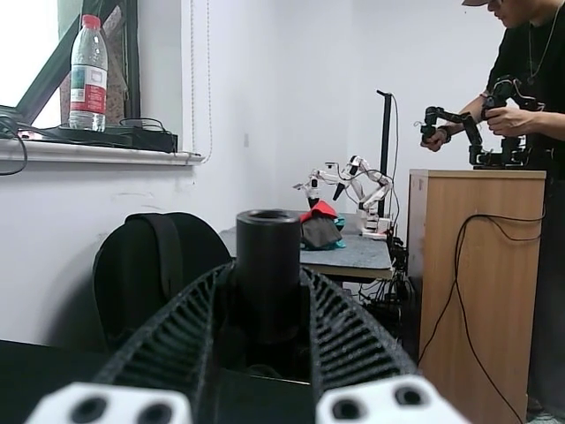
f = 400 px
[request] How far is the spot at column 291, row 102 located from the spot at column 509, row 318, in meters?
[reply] 1.39 metres
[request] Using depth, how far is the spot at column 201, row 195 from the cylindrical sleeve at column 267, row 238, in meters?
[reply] 1.15 metres
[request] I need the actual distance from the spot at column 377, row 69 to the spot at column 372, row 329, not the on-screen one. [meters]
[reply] 2.10 metres
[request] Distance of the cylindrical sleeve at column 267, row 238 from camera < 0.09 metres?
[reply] no
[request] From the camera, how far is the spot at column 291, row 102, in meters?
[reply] 2.05 metres
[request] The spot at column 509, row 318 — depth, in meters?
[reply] 1.21 metres
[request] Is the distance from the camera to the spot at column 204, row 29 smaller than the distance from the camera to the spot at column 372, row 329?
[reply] no
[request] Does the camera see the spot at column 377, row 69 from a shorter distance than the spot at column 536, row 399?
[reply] no
